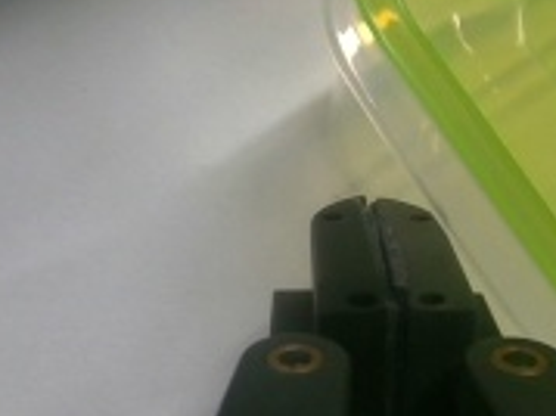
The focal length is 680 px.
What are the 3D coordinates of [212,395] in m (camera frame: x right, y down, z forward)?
(-0.011, 0.033, 0.116)

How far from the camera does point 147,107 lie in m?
0.130

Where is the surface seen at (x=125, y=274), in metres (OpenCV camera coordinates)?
(-0.026, 0.012, 0.119)

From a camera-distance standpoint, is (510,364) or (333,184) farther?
(333,184)

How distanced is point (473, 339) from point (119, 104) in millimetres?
81

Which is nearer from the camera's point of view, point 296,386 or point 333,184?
point 296,386

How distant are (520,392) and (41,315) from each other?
0.261 feet

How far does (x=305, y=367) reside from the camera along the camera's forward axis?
2.82 inches

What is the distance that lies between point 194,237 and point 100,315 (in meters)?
0.021

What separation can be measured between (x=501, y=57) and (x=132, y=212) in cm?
9.0

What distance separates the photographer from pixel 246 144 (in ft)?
0.437

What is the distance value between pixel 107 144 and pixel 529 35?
0.331 ft

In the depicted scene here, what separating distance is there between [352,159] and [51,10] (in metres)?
0.062

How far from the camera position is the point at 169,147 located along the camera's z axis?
129mm

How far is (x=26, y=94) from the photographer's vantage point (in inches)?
4.91

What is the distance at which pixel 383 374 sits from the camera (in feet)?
0.259

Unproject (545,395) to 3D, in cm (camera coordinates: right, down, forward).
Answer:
(2.7, 1.9, 6.4)

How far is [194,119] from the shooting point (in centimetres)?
13.2

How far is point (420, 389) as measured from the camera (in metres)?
0.078

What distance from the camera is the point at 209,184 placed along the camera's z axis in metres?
0.128

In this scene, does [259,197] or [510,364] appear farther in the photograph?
[259,197]
